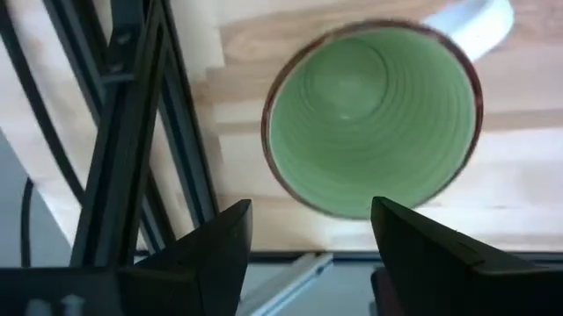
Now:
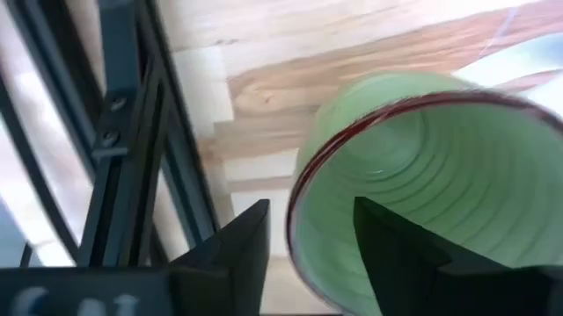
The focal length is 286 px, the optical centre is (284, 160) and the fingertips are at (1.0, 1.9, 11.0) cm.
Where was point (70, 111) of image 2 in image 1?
[77, 53]
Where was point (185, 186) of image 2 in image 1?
[179, 127]
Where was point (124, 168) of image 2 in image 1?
[128, 99]
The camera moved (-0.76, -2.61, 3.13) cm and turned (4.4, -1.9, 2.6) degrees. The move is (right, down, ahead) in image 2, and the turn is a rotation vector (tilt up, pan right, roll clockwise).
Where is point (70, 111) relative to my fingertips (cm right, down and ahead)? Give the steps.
Same point in image 1: (77, 53)
Lens distortion: small, but the shift is too small to rely on once the turn is undone
Depth ≈ 18.0 cm
Right of the camera = (x - centre x) · depth / focal length = (70 - 284) · 18.0 / 286 = -13.5 cm
Down from the camera = (y - centre y) · depth / focal length = (111 - 160) · 18.0 / 286 = -3.1 cm
From the fingertips = (right, down, depth) - fingertips = (-13.5, -3.1, 18.0) - (1.0, 1.9, 11.0) = (-14.5, -5.0, 7.0) cm
Between the fingers? no
